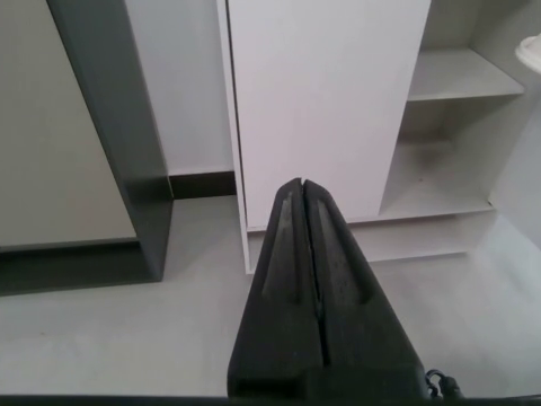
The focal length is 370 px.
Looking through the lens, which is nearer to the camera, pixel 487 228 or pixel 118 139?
pixel 118 139

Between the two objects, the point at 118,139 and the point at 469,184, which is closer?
the point at 118,139

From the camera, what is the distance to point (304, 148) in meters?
0.52

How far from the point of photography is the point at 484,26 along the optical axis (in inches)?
25.18

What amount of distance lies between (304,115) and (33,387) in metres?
0.57

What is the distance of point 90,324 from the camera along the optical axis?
0.62 meters

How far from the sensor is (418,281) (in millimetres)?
690

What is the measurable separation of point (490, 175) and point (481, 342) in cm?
28.8

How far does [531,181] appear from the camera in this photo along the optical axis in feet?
1.85

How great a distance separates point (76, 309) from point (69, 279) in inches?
2.31

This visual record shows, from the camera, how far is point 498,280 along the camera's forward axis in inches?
27.22

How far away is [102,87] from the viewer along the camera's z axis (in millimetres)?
480

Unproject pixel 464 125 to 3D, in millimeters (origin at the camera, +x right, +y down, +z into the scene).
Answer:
(379, -150, 709)

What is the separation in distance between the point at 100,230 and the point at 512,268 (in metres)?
0.76

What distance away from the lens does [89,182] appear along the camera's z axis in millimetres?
519

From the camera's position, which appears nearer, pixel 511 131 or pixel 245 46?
pixel 245 46

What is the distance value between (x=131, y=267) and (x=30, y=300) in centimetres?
18.6

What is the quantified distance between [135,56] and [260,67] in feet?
1.01

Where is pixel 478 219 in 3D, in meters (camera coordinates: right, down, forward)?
(0.397, 0.031, 0.692)

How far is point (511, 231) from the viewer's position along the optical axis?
2.500ft

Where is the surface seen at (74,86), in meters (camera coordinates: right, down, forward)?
(-0.230, -0.137, 0.431)
